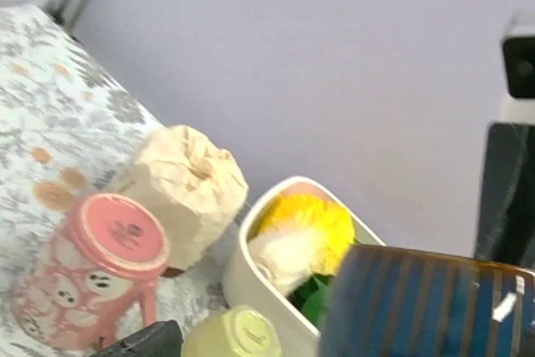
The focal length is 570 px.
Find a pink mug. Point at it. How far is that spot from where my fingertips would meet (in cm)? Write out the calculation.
Where the fingertips would meet: pixel (344, 334), depth ~ 14.9 cm
Pink mug: pixel (97, 268), depth ~ 42.5 cm
Ahead = object depth - fingertip depth = 42.5 - 14.9 = 27.6 cm
Right of the fingertips ~ -18.8 cm
Down from the fingertips ~ -1.4 cm
Total distance = sqrt(ahead**2 + right**2 + down**2) = sqrt(27.6**2 + (-18.8)**2 + (-1.4)**2) = 33.4 cm
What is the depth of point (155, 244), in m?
0.470
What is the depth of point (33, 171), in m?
0.577
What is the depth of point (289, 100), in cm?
80.2
